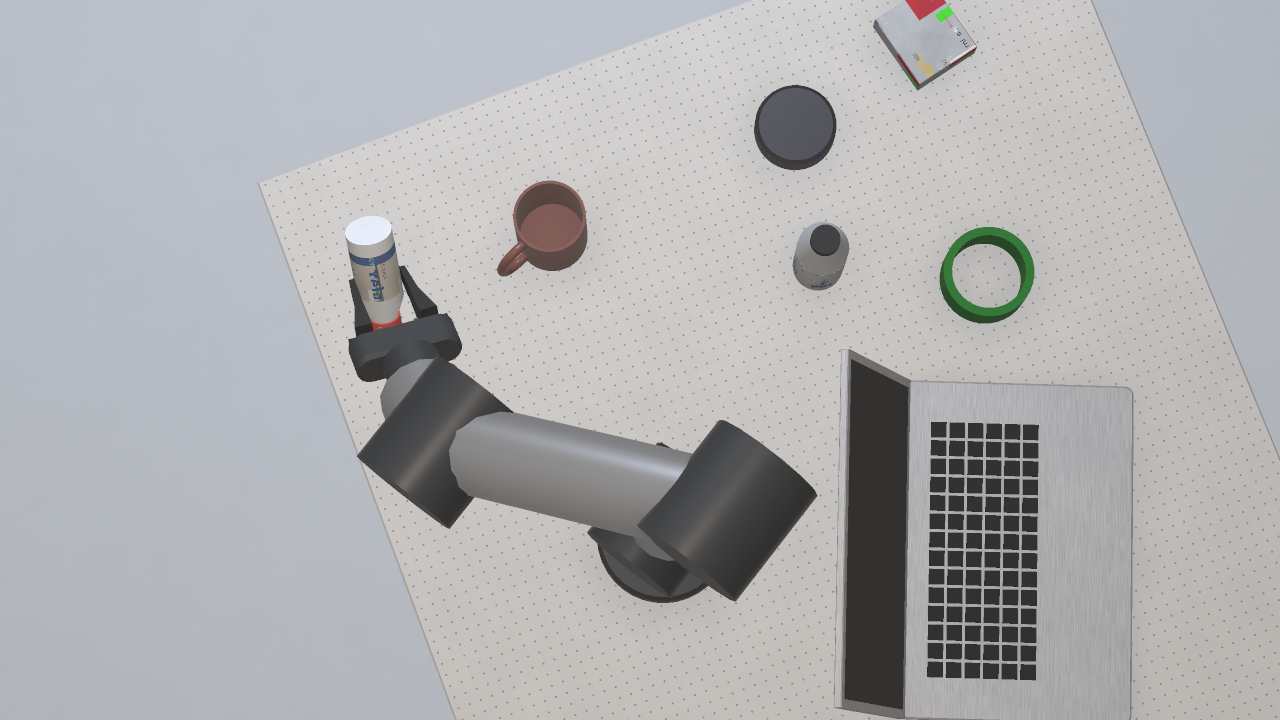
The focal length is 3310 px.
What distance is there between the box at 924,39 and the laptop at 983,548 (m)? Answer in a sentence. The segment joining the box at 924,39 and the laptop at 983,548 has a length of 0.53 m.
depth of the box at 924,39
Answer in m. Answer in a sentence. The camera sees the box at 924,39 at a depth of 3.46 m.
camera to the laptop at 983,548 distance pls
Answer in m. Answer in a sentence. Judging by eye, the laptop at 983,548 is 3.40 m from the camera.
